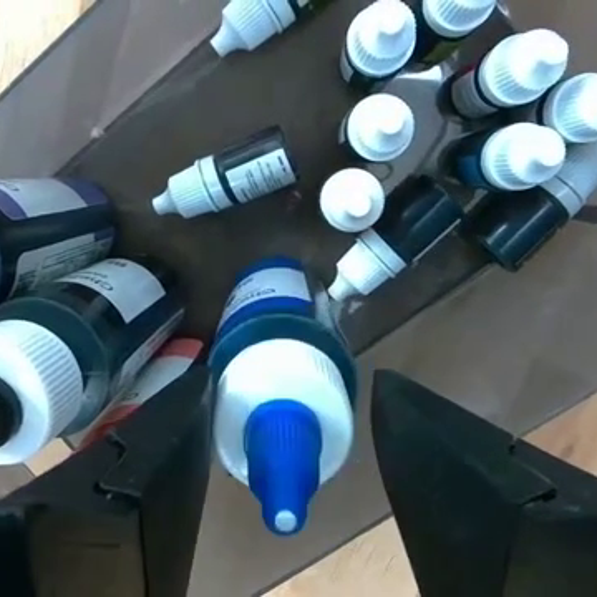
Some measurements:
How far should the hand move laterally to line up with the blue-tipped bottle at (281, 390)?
Left by 0.005 m
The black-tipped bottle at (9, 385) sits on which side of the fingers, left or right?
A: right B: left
B
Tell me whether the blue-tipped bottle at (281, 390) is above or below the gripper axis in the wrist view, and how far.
Up by 0.008 m
